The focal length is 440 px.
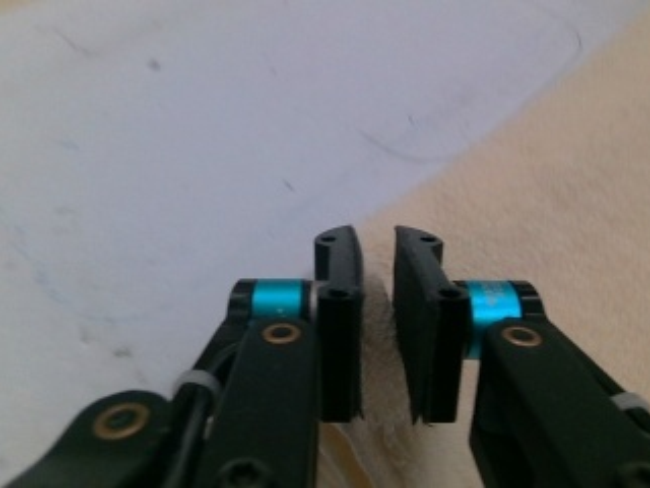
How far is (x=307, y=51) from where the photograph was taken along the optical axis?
0.221 metres

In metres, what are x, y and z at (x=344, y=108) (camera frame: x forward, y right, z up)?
(0.199, 0.009, 0.061)

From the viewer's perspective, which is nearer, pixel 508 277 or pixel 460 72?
pixel 508 277

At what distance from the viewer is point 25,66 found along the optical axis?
215mm

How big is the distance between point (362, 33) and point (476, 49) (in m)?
0.059

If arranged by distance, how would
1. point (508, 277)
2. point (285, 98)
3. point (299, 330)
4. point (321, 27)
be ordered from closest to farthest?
point (299, 330) → point (508, 277) → point (285, 98) → point (321, 27)

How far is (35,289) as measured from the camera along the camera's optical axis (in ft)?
0.498

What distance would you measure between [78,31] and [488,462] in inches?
10.47

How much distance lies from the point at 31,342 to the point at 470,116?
0.191 metres

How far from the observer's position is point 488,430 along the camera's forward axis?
72 millimetres

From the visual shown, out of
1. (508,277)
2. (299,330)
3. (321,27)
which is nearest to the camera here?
(299,330)

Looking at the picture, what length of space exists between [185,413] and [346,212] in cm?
11.8

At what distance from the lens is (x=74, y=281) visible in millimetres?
153

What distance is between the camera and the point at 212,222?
16.6 cm

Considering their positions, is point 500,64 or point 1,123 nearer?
point 1,123

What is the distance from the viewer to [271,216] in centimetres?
16.8

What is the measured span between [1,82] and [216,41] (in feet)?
0.336

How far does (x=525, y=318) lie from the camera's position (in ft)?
0.262

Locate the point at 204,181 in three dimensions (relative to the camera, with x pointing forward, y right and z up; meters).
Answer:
(0.177, -0.048, 0.025)

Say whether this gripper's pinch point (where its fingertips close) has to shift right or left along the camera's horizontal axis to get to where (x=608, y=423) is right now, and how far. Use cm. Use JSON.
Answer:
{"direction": "right", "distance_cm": 2.3}

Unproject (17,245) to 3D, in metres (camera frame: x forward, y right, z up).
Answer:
(0.161, -0.112, 0.000)

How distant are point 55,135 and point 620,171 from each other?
0.239 m

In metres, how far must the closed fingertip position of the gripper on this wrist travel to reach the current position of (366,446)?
0.052

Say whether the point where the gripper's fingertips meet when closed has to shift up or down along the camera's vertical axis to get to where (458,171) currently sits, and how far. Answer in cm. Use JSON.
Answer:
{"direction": "up", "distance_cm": 3.7}

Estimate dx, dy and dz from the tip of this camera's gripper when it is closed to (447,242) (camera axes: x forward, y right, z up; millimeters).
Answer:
(49, 34, 8)

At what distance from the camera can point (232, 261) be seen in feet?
0.519

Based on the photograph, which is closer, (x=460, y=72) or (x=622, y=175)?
(x=622, y=175)
